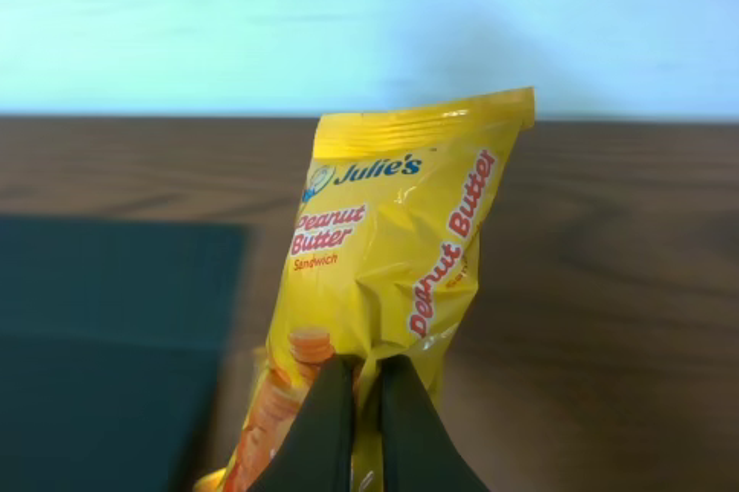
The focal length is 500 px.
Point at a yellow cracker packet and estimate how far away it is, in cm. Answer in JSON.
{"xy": [379, 288], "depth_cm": 8.7}
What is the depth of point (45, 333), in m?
0.289
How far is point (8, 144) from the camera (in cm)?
36.6
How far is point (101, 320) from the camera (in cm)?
29.1
